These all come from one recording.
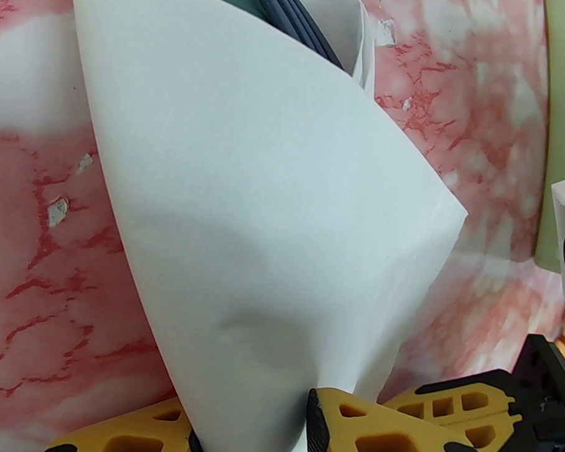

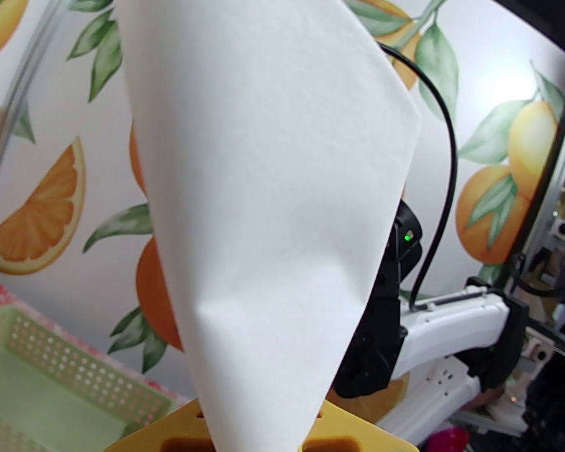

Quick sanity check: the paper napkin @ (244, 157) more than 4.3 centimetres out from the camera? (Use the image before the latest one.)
yes
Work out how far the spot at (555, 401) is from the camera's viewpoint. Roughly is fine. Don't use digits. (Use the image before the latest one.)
eleven centimetres
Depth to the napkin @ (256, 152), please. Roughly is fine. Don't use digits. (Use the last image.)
five centimetres
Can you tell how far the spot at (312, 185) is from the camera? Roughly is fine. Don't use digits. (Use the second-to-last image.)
eight centimetres
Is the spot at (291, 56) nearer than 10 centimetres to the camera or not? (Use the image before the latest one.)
yes
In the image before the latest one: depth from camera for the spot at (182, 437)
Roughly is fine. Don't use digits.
seven centimetres
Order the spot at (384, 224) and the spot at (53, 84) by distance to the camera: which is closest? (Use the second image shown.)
the spot at (384, 224)
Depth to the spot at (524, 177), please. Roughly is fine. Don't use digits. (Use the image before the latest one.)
twenty-one centimetres
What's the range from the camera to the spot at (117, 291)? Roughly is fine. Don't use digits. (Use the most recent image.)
seventy-three centimetres
